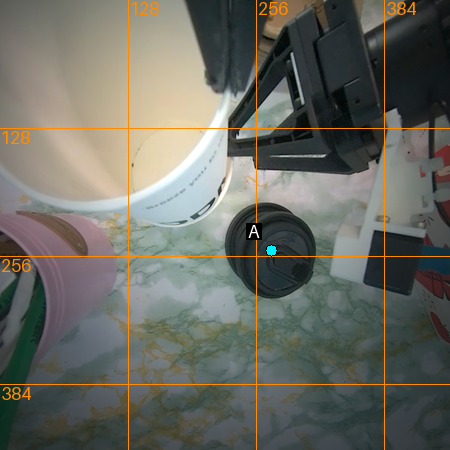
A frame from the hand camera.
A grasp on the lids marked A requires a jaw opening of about 8.7 centimeters.
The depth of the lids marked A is 30.5 centimeters.
